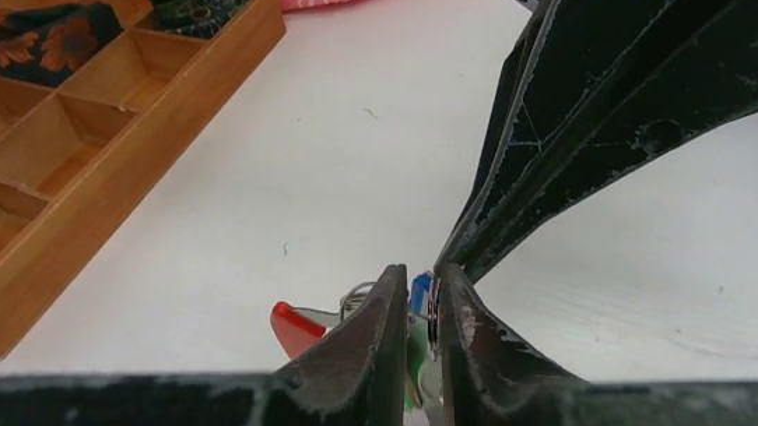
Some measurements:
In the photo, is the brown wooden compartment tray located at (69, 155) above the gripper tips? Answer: yes
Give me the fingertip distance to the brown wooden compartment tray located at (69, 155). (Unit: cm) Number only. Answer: 39.1
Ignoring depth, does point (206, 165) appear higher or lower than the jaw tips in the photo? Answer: higher
